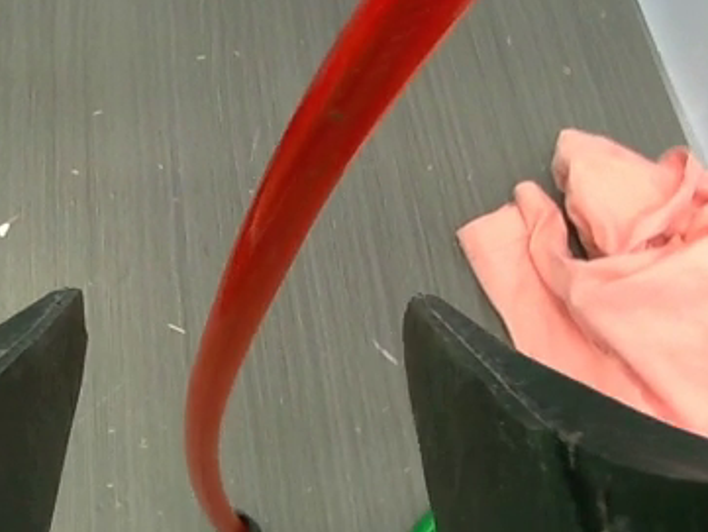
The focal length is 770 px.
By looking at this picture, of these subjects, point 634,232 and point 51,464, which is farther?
point 634,232

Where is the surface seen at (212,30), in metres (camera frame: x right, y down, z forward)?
(-0.123, -0.205, 0.650)

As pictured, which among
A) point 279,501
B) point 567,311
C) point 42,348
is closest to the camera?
point 42,348

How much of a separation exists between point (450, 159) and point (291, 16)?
19.1 cm

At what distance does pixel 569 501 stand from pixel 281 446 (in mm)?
470

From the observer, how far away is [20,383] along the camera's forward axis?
106 mm

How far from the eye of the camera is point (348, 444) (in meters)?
0.546

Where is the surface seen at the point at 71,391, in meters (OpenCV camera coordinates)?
(-0.052, 0.023, 0.138)

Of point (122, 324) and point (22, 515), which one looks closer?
point (22, 515)

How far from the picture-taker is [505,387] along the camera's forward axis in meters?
0.100

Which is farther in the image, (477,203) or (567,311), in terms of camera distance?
(477,203)

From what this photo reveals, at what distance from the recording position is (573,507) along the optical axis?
0.253ft

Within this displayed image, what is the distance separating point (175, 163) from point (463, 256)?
24.1 cm

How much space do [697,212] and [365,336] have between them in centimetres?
26.2

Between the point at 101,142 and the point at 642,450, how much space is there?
561mm

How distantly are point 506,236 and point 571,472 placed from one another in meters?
0.560

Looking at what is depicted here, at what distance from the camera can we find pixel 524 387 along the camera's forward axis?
10.0 cm

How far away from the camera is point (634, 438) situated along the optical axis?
8.5 cm

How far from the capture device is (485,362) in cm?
10.9

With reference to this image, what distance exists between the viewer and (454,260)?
2.062 feet

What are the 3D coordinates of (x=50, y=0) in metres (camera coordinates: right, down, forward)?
(-0.258, -0.226, 0.617)

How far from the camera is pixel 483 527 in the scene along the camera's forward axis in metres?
0.105

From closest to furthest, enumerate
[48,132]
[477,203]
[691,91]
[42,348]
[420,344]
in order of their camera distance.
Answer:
1. [42,348]
2. [420,344]
3. [48,132]
4. [477,203]
5. [691,91]
